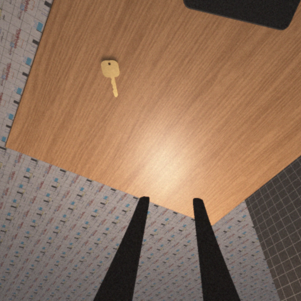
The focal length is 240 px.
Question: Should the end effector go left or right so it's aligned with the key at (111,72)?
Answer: Left.

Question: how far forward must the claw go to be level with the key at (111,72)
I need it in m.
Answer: 0.273 meters.

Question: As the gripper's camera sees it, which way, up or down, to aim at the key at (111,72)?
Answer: Up.

